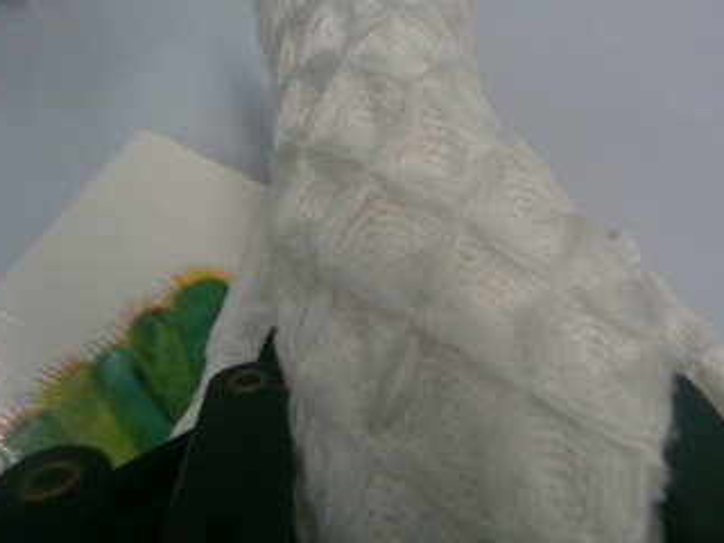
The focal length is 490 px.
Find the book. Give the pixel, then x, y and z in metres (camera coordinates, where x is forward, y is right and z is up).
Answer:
(44, 340), at (0.108, -0.069, -0.015)

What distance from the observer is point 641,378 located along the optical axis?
63mm

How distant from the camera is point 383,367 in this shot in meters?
0.06

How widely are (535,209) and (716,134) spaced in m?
0.13

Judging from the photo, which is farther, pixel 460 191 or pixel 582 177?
pixel 582 177

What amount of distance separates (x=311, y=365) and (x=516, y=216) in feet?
0.12

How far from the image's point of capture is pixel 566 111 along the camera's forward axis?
158mm

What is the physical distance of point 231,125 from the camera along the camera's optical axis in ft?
0.50

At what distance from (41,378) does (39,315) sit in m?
0.01

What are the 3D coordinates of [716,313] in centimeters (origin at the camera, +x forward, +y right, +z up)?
(13.0, 9.7, -1.1)

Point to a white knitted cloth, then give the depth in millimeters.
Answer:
(431, 297), 63 millimeters

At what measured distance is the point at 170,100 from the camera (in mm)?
157

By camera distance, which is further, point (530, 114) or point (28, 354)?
point (530, 114)

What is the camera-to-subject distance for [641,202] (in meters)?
0.14

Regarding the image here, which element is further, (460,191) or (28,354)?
(28,354)

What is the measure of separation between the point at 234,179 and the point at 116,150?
48 millimetres

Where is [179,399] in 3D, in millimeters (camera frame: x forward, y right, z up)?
(104, -38, -27)

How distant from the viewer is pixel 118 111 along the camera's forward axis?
6.10 inches

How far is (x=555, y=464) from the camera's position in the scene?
56 millimetres
